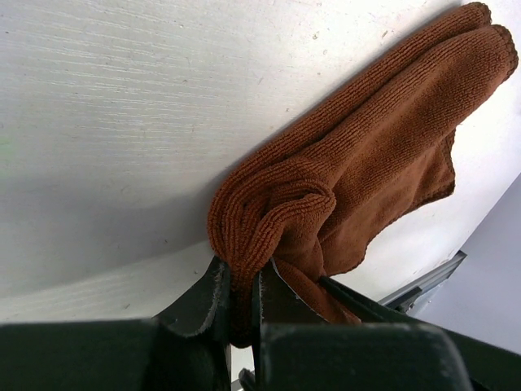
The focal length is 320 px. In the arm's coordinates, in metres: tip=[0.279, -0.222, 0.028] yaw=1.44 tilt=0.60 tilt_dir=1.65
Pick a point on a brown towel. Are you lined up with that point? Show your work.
Brown towel: at (364, 159)
Going straight down, the gripper lands at: (228, 225)
Gap right in the picture ≈ 0.075 m
Gap up in the picture ≈ 0.022 m
Picture right, in the arm's axes = (cos(yaw), sin(yaw)) = (cos(1.44), sin(1.44)) = (0.130, 0.991)
Picture up, in the arm's axes = (-sin(yaw), cos(yaw)) = (-0.991, 0.130)
Move = gap right × picture right + gap up × picture up = 0.075 × (0.130, 0.991) + 0.022 × (-0.991, 0.130) = (-0.012, 0.077) m
Goal = tip + move = (0.279, -0.222) + (-0.012, 0.077) = (0.267, -0.145) m
Distance to move = √((-0.012)² + 0.077²) = 0.078 m
Lined up (within 0.02 m)? 0.078 ≥ 0.02, so no
